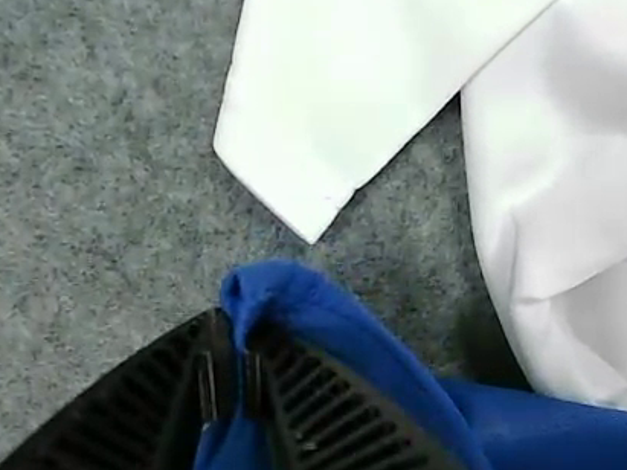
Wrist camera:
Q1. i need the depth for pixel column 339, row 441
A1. 95 millimeters

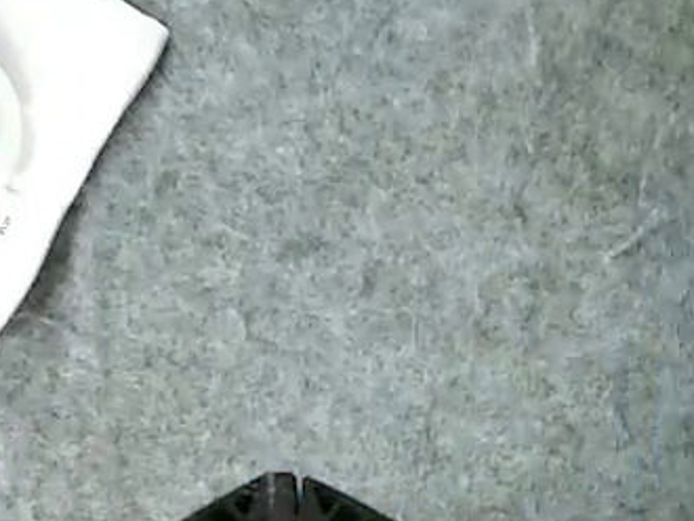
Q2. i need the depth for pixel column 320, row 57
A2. 209 millimeters

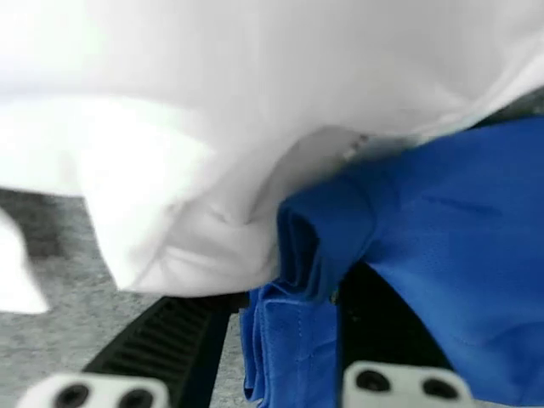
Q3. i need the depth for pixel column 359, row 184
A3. 99 millimeters

